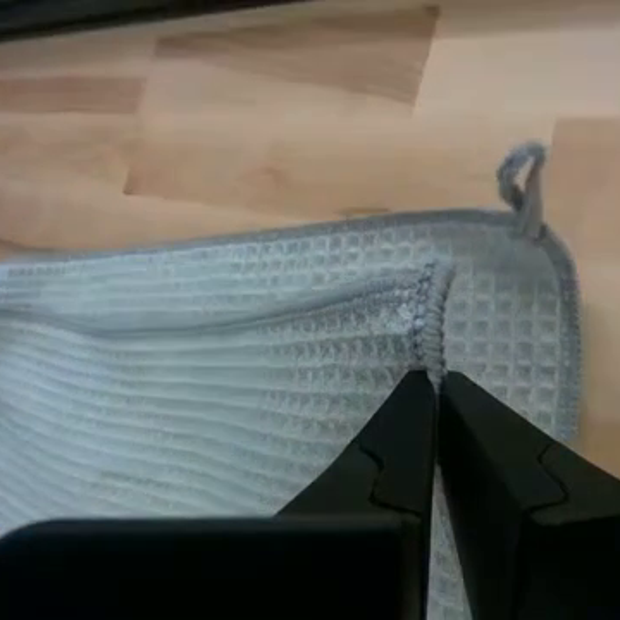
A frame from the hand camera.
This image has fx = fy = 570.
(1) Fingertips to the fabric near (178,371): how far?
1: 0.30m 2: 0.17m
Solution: 2
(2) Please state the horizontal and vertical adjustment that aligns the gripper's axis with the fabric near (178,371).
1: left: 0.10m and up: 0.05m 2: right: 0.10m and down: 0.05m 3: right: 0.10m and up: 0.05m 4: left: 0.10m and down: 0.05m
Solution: 4
